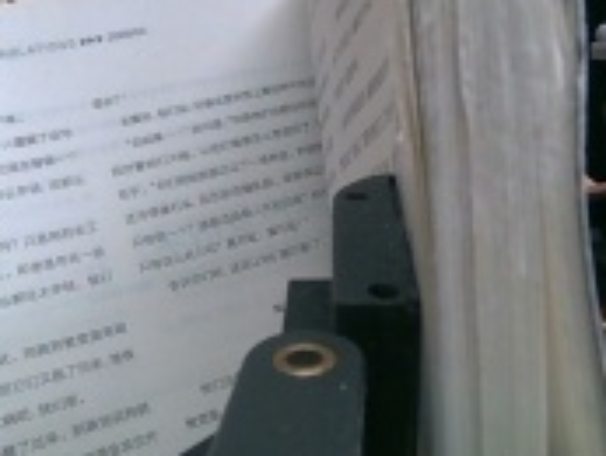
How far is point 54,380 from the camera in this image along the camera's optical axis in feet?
0.650

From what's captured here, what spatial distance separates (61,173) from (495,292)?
16.5 centimetres

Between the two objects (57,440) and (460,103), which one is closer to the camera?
(460,103)

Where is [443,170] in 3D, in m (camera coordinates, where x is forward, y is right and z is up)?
(0.070, 0.013, 0.005)

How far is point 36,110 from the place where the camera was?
211mm

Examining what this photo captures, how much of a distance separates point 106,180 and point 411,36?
0.506 feet

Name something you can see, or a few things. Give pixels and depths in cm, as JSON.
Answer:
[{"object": "printed page", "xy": [5, 264], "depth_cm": 20.1}]

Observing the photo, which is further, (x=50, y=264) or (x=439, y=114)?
(x=50, y=264)

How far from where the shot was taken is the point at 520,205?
0.068m

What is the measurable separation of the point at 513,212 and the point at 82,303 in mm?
157

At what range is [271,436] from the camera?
0.210 feet

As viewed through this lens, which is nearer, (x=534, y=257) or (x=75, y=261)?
(x=534, y=257)

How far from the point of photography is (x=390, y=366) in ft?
0.252

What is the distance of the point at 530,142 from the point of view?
0.068 m

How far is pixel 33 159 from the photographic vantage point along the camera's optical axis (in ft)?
0.684

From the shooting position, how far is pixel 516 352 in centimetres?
6.7

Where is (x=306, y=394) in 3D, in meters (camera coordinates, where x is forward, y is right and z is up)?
(0.069, 0.000, -0.015)

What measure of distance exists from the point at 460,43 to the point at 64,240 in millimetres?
159
